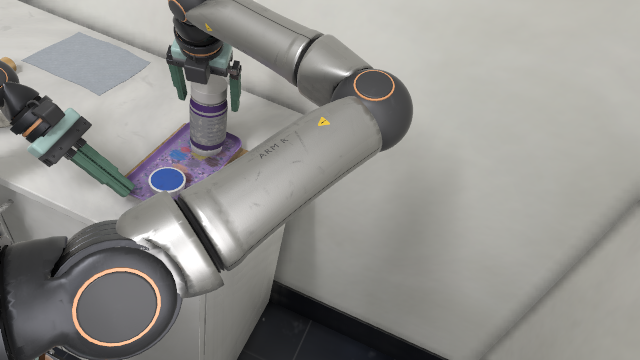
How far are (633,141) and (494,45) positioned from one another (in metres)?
0.30

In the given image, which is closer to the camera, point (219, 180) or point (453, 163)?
point (219, 180)

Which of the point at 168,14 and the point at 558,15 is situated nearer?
the point at 558,15

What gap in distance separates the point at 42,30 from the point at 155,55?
0.846 feet

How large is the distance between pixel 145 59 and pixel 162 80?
8.8 centimetres

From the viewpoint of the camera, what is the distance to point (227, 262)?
39.8 cm

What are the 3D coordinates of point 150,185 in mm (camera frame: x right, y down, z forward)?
(-278, 9, 769)

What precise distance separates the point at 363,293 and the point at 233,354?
412 mm

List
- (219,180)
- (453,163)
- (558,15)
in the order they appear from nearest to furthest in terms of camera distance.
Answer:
(219,180) < (558,15) < (453,163)

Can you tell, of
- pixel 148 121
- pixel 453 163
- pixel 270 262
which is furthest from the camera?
pixel 270 262

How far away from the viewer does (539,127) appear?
0.86m

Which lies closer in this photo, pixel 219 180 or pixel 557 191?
pixel 219 180

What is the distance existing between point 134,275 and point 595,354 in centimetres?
80.6

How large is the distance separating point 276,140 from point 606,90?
0.63 m

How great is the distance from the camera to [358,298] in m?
1.41

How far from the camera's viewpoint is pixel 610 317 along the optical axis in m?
0.82

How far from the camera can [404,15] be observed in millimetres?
826

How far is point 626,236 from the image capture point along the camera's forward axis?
0.87 metres

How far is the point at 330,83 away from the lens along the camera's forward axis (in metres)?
0.49

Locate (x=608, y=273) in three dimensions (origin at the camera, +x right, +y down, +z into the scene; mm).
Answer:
(542, 176, 880)

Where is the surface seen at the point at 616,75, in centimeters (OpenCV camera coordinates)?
(48.1, -17.0, 76.0)

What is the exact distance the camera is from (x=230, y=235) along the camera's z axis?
39.0 centimetres

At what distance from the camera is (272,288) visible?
153.3 cm
